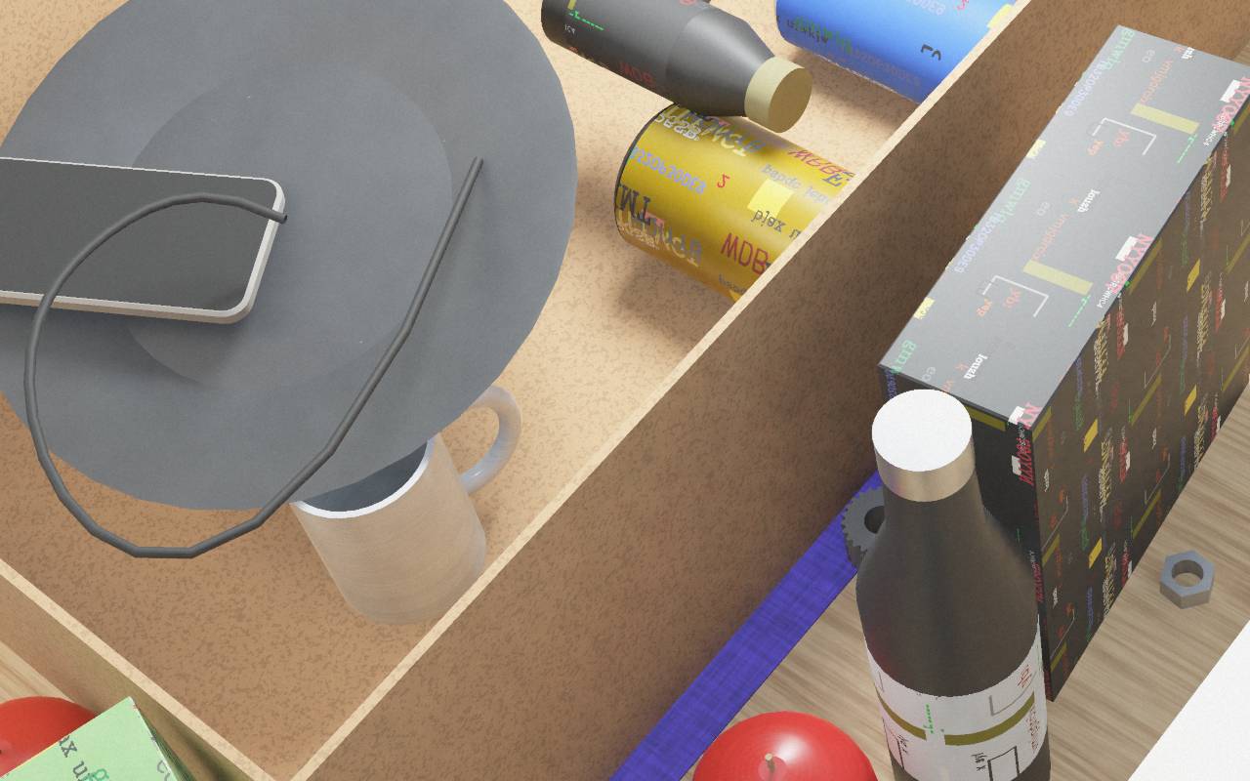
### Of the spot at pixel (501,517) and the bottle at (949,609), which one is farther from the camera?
the spot at pixel (501,517)

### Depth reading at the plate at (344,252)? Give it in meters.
approximately 0.928 metres

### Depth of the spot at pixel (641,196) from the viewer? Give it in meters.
approximately 0.972 metres

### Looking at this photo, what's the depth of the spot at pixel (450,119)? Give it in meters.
approximately 0.939 metres

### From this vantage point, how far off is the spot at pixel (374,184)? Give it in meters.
approximately 0.937 metres

